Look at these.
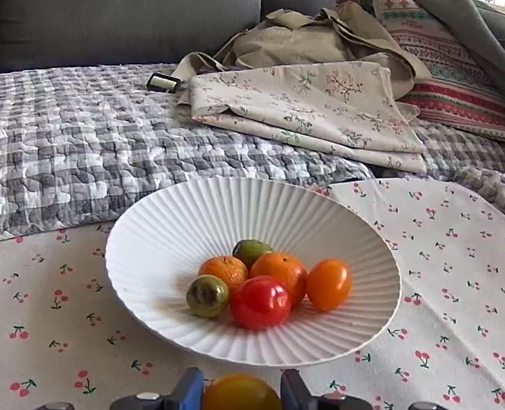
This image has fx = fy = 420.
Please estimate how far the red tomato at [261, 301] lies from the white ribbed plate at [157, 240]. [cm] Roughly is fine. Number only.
11
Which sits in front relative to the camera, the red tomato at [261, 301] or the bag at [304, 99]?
red tomato
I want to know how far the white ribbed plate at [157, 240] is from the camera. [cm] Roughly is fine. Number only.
31
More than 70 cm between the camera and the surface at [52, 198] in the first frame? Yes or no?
No.
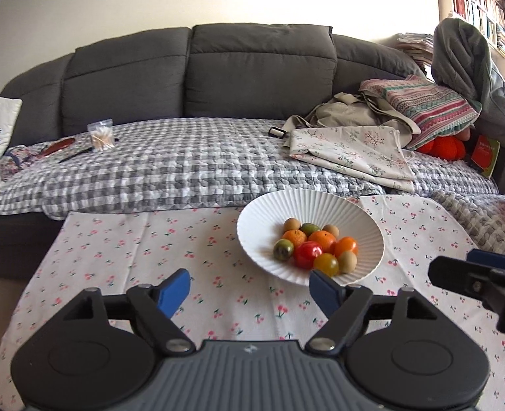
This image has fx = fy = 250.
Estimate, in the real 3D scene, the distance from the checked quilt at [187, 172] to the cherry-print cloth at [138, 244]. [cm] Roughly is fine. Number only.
17
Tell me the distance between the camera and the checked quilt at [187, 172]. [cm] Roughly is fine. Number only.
45
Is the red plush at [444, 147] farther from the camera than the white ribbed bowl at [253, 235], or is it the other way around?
red plush
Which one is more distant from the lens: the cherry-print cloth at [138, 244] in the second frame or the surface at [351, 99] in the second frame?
surface at [351, 99] in the second frame
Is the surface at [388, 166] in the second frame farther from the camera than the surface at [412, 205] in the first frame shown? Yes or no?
Yes.
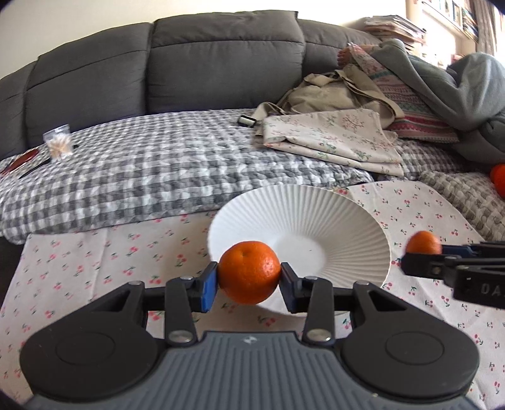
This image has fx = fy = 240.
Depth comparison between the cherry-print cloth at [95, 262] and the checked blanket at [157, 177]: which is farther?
checked blanket
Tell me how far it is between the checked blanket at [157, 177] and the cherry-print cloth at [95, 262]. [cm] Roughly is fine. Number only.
16
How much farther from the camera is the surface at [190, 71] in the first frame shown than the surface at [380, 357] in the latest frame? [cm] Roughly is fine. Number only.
66
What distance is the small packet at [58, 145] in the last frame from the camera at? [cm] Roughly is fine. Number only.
40
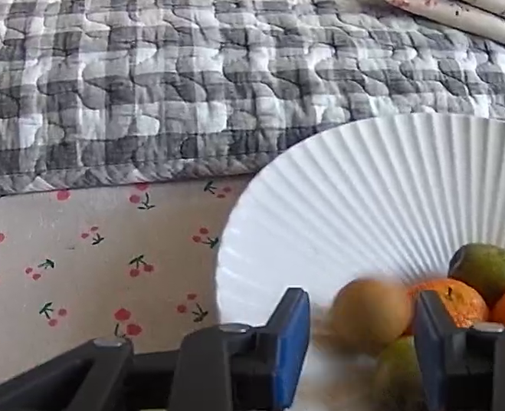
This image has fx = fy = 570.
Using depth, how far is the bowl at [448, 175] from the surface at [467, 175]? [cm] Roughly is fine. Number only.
1
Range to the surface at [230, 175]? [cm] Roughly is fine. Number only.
29
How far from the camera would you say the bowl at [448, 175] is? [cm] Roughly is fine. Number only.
26
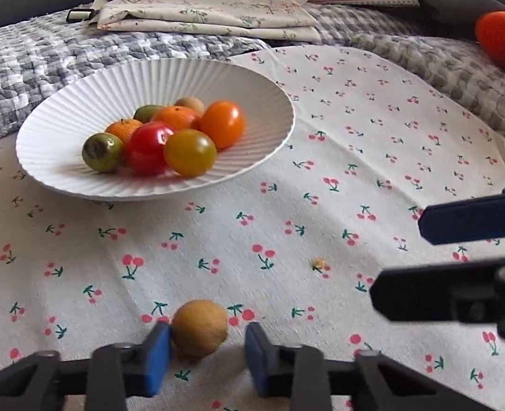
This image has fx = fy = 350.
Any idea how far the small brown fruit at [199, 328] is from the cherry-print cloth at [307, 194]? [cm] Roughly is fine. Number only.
13
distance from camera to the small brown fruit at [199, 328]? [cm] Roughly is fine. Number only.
14
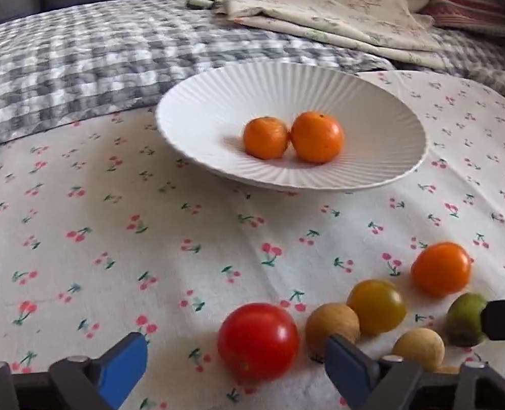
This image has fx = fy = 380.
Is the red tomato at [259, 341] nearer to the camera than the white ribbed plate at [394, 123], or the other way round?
red tomato
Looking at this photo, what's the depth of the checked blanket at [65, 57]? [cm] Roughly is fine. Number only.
35
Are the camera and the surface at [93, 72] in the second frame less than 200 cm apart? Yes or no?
Yes.
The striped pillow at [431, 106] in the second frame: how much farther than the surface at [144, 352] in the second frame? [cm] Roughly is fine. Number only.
50
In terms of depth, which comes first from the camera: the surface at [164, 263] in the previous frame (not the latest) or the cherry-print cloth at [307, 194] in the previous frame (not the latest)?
surface at [164, 263] in the previous frame (not the latest)
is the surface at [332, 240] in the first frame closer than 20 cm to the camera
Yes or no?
No.
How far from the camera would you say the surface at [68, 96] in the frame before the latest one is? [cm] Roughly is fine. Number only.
28
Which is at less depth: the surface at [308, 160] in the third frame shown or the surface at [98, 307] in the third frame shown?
surface at [98, 307] in the third frame shown
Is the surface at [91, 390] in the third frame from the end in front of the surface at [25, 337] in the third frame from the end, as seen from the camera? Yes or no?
Yes.
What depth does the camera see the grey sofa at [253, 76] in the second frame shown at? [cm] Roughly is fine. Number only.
81
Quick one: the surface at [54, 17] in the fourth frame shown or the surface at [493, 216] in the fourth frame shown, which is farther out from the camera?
surface at [54, 17] in the fourth frame shown
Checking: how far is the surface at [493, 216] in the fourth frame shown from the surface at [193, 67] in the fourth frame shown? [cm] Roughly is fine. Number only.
17
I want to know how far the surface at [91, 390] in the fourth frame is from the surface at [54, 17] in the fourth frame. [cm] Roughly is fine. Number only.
27
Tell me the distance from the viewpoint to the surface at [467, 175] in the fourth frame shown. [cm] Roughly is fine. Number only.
26
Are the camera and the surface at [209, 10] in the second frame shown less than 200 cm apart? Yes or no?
Yes.
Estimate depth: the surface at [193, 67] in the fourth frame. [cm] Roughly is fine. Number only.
29
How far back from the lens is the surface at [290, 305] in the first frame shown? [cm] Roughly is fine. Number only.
27
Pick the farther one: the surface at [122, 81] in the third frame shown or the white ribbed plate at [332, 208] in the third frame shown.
surface at [122, 81] in the third frame shown
